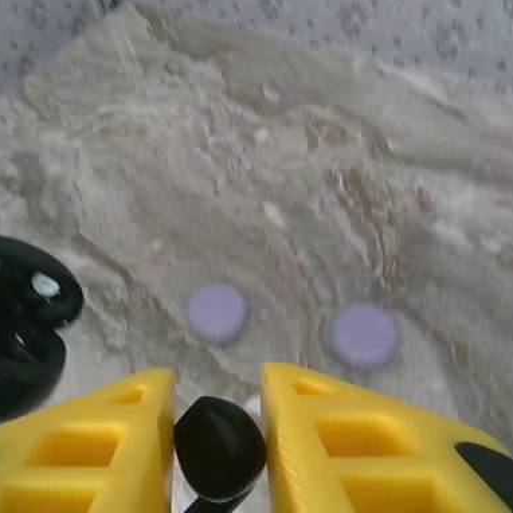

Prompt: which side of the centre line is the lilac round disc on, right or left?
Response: right

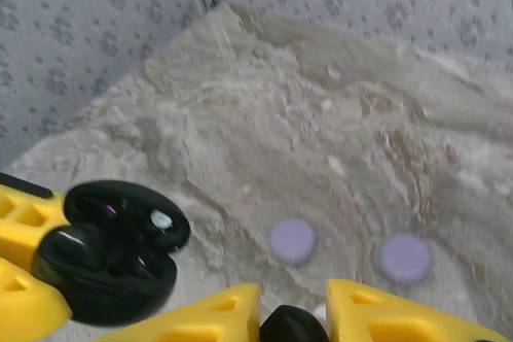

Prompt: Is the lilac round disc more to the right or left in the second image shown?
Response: right

